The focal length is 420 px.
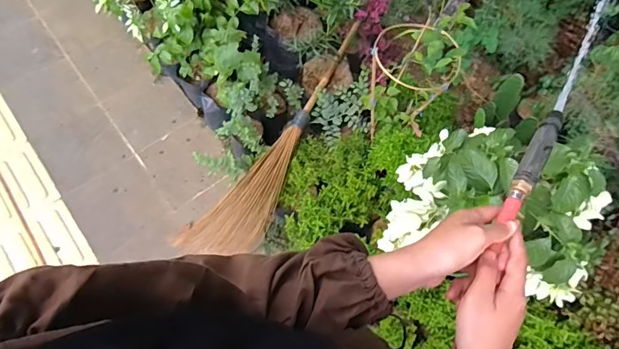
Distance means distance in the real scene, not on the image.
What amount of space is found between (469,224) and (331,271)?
0.142m

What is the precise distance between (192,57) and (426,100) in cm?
97.0

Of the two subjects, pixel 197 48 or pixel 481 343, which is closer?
pixel 481 343

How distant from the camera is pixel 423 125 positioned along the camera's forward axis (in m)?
1.305

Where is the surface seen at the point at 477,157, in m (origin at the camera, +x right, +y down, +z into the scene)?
(0.364, -0.038, 0.902)

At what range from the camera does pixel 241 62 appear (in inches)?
54.95

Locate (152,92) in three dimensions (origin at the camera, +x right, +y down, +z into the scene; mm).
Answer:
(-697, -365, 1842)

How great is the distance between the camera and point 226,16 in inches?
64.13

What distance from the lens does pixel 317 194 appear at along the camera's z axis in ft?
4.625

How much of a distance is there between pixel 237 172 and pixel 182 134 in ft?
1.685

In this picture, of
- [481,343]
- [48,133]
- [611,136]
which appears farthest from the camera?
[48,133]

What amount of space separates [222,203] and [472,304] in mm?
1070

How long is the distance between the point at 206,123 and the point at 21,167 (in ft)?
2.515

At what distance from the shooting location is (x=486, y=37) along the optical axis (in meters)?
1.571

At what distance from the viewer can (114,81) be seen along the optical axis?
6.171 ft

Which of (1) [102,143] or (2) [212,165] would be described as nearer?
(2) [212,165]

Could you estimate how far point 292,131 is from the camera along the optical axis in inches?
58.38

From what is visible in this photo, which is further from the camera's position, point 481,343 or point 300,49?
point 300,49

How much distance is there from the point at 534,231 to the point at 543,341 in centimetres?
38.9

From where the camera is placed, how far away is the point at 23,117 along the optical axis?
177.7 cm

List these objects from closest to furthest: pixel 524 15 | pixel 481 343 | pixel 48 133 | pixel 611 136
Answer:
pixel 481 343
pixel 611 136
pixel 524 15
pixel 48 133

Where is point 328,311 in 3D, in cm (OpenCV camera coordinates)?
(1.7, 12.4, 37.9)

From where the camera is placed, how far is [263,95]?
156.8cm
